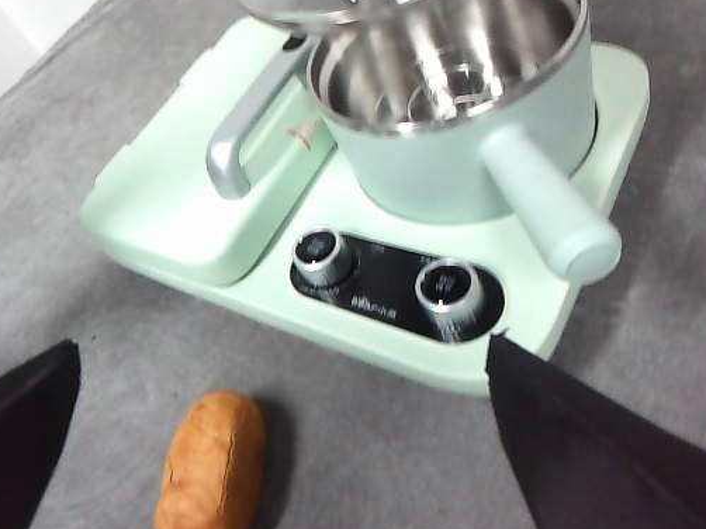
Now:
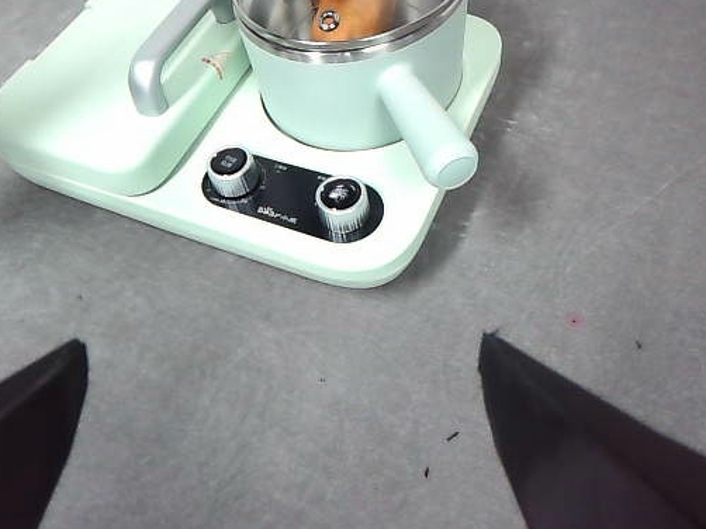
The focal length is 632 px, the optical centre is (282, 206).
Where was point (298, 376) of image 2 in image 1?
[411, 506]
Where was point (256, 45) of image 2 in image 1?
[335, 123]
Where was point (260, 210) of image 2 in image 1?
[355, 301]
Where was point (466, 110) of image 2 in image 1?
[606, 166]
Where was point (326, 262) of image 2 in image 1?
[437, 367]
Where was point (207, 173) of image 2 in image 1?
[294, 260]
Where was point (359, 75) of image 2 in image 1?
[457, 144]
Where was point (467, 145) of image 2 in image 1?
[604, 229]
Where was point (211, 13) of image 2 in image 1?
[295, 80]
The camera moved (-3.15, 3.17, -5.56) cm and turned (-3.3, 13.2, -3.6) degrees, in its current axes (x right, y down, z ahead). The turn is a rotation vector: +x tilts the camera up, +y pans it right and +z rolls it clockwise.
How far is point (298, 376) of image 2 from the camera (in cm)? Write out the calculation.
In image 1: (411, 506)
Lens distortion: small
Without the rotation = (411, 506) rotated by (3.3, -13.2, 3.6) degrees = (245, 461)
Parallax in y = 461 - 376 = 85 px
Pixels from centre = 461 - 206 = 255 px
Depth = (focal length · move down - pixels from centre · move ahead) / parallax = (632 · 3.17 - 255 · (-5.56)) / 85 = (2003.44 - (-1417.8)) / 85 = 3421.24 / 85 = 40.2 cm
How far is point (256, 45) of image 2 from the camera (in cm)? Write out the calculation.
In image 1: (335, 123)
Lens distortion: small
Without the rotation = (335, 123) rotated by (3.3, -13.2, 3.6) degrees = (195, 84)
Parallax in x = 195 - 256 = -61 px
Pixels from centre = 195 - 282 = -87 px
Depth = (focal length · move right - pixels from centre · move ahead) / parallax = (632 · (-3.15) - (-87) · (-5.56)) / (-61) = (-1990.8 - 483.72) / (-61) = -2474.52 / (-61) = 40.6 cm
